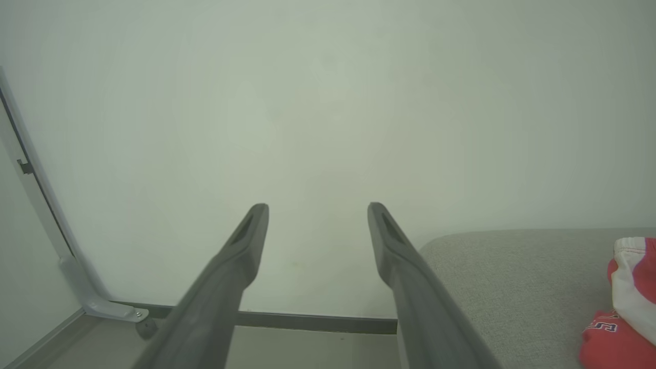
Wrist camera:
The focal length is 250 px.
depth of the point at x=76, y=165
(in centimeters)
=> About 57.6 cm
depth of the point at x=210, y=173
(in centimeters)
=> About 53.3 cm
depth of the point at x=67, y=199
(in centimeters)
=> About 62.1 cm
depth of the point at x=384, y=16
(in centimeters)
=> About 38.0 cm
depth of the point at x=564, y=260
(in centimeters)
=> About 32.0 cm
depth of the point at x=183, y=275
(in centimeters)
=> About 66.4 cm
